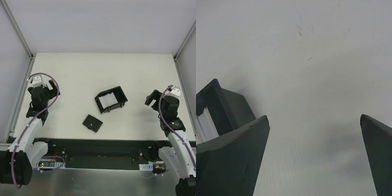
Q: Quick one: lateral offset from the jaws to the black tray at (219,103)? Tell me briefly.
A: That's 168 mm to the left.
Q: If we only count the gripper's forward direction, how far is the credit cards at (200,126) from the fingertips? Tell me briefly.
A: Approximately 68 mm.
Q: How much do the fingers need to go left or right to get in line with the credit cards at (200,126)? Tell me briefly.
A: 217 mm to the left.
Q: Give the along-axis distance from the fingertip plane to the black tray at (219,103). Tell me briefly.
A: 90 mm from the fingertips.
